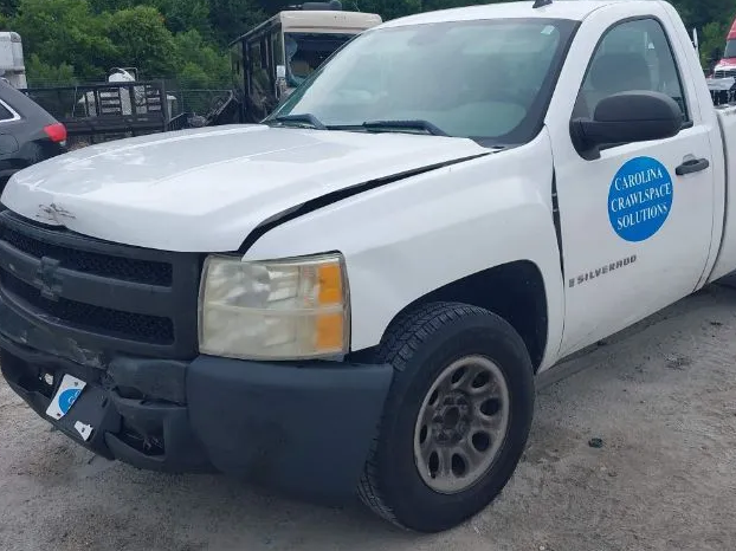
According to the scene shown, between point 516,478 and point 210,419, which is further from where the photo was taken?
point 516,478

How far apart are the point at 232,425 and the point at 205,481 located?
3.48ft

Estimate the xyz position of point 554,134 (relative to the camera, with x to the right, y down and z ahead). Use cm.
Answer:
(72, -55, 321)

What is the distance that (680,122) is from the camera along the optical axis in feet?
10.6

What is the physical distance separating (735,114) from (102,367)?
330 centimetres

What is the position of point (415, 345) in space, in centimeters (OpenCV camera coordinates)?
(15, 22, 265)

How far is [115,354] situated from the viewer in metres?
2.71

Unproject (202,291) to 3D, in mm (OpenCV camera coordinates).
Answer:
(-485, 46, 2497)

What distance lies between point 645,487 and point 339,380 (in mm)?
1500

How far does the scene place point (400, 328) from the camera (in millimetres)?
2709

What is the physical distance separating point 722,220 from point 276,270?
2.65 meters

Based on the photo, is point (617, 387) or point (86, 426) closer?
point (86, 426)

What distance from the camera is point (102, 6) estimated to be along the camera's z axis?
38399 mm

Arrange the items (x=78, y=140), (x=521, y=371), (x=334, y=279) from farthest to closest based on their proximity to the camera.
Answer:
(x=78, y=140) → (x=521, y=371) → (x=334, y=279)

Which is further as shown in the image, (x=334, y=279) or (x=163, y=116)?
(x=163, y=116)

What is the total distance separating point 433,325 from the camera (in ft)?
8.92

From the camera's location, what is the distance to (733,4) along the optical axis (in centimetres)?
4156

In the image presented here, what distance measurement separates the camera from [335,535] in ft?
10.0

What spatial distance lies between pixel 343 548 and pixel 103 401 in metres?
0.97

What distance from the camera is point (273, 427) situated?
98.3 inches

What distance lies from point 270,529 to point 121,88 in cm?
1155

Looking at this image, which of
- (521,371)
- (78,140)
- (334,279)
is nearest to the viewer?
(334,279)

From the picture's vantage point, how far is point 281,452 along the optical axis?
100 inches
